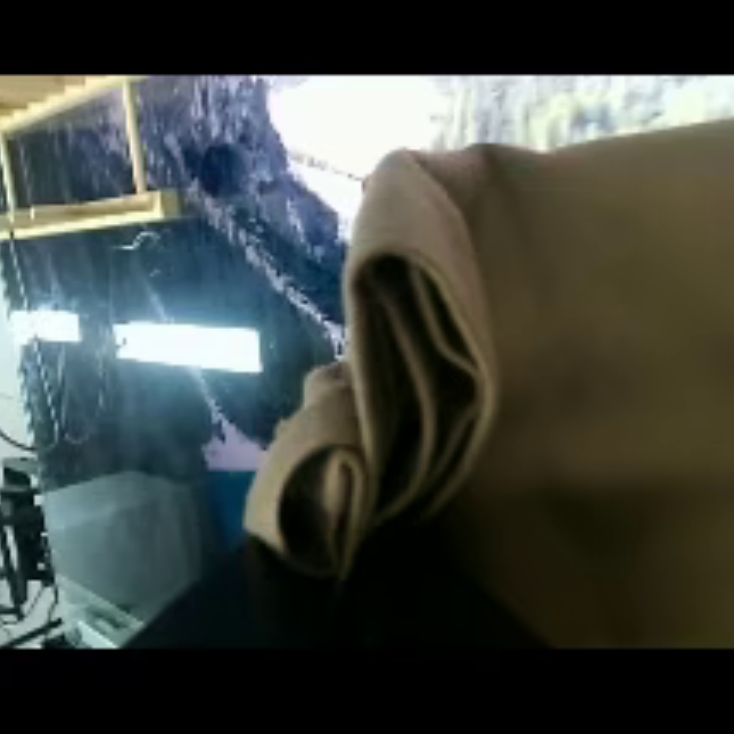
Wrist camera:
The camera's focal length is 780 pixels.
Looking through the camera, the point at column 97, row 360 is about 0.644 m away.
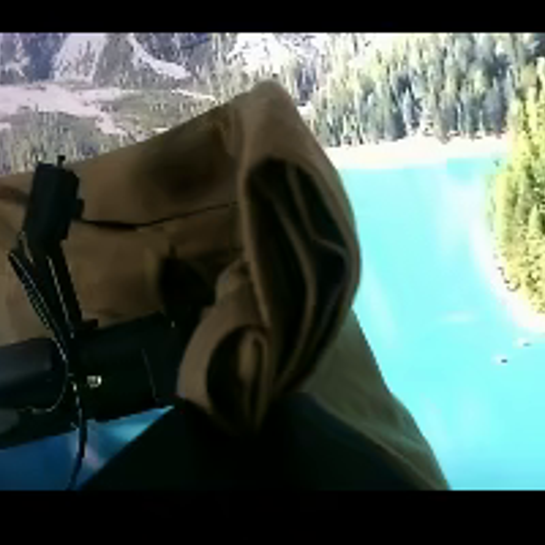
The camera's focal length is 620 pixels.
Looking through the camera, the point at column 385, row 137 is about 0.406 m away.
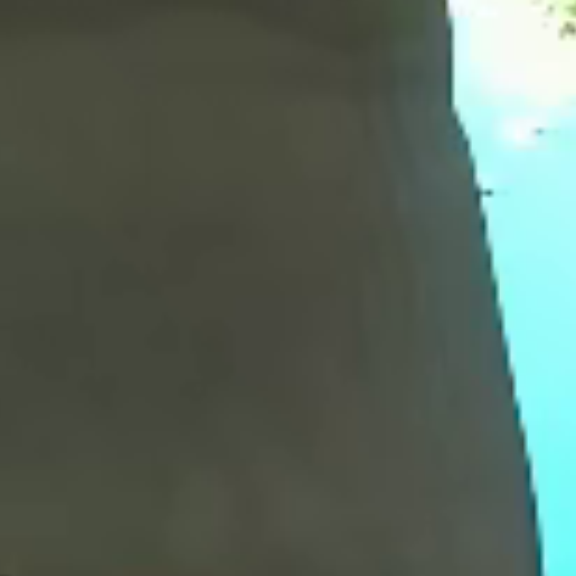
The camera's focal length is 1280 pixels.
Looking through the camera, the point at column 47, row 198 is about 0.358 m away.
